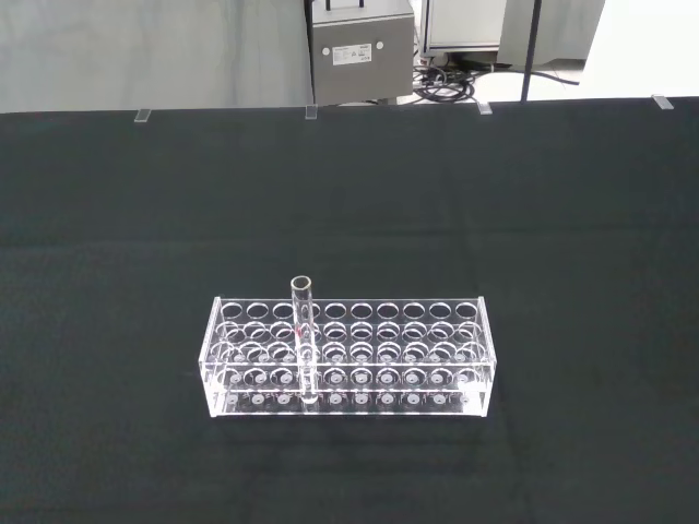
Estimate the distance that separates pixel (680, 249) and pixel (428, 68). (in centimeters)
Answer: Around 202.6 centimeters
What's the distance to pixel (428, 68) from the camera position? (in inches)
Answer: Around 104.9 inches
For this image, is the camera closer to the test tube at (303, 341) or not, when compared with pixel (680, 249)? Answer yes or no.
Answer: Yes
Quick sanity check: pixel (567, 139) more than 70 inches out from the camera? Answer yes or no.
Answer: No
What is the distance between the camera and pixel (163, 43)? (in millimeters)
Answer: Around 1535 millimeters
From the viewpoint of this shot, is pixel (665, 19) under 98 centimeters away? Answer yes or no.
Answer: No
